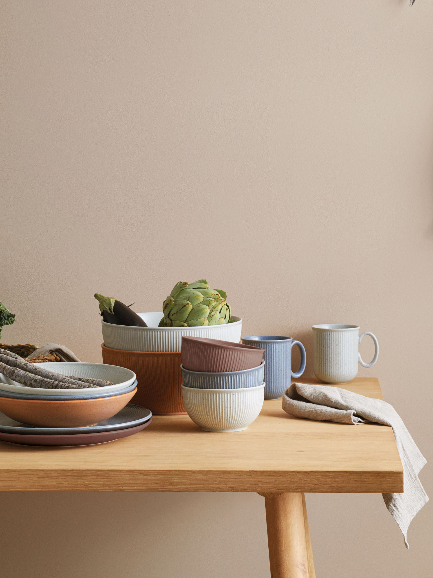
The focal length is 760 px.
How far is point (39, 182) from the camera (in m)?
1.740
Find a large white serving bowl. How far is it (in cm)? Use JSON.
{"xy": [164, 334], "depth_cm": 130.8}
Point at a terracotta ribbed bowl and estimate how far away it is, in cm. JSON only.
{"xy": [152, 378], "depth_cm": 130.9}
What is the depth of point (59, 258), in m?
1.745
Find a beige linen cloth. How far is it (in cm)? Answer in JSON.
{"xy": [362, 414], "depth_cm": 126.7}
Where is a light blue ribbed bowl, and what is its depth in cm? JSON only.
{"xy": [224, 378], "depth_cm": 118.1}
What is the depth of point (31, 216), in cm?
174.7
